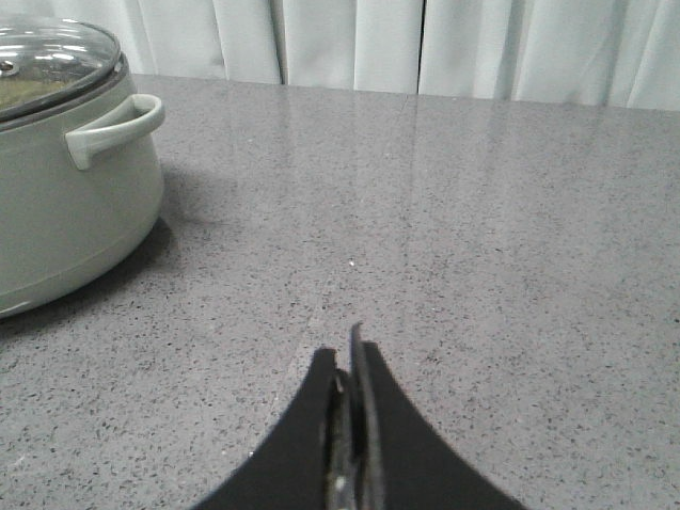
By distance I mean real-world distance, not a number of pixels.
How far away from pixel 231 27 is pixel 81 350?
0.548m

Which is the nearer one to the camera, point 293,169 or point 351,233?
point 351,233

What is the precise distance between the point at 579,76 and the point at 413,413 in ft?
2.255

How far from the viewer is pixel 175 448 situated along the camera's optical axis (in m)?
0.279

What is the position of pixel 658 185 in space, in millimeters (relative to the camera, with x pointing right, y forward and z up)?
(301, 502, 66)

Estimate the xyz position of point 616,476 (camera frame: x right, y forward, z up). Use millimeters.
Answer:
(136, 263, -108)

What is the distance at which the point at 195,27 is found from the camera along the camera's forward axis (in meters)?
0.746

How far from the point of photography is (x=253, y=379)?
31.6 cm

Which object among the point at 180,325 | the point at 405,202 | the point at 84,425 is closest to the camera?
the point at 84,425

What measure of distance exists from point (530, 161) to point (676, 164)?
0.471 ft

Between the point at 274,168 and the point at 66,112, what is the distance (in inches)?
9.94

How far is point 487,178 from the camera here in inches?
20.44

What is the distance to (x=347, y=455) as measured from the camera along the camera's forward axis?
0.102m

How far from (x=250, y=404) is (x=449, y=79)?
1.808 ft

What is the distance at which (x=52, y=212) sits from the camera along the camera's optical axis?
0.323 meters

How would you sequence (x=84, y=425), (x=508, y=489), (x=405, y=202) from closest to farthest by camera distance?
(x=508, y=489)
(x=84, y=425)
(x=405, y=202)

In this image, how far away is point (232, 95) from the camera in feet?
2.388

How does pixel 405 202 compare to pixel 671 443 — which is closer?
pixel 671 443

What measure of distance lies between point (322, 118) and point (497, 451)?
1.565ft

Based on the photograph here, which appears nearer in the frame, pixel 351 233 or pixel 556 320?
pixel 556 320

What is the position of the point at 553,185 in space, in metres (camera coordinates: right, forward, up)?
(0.204, 0.505, 0.067)

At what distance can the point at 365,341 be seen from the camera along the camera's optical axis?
1.112 ft

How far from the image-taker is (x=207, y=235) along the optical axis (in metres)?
0.443
